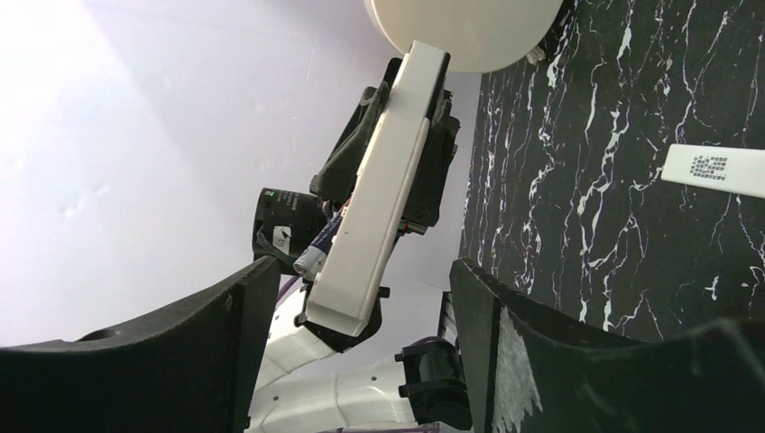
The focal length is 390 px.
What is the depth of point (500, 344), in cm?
9.1
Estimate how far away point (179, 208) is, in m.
0.714
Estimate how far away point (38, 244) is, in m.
0.689
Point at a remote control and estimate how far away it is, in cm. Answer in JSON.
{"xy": [388, 171], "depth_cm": 16.2}
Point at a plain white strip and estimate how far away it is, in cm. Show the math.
Pixel: (713, 169)
Endpoints: (712, 189), (717, 147)
Span in pixels = sqrt((717 - 712)**2 + (189 - 147)**2) = 42 px
Physical span ~ 2.9 cm
Depth = focal length * physical span / span in pixels = 390 * 2.9 / 42 = 26.9 cm
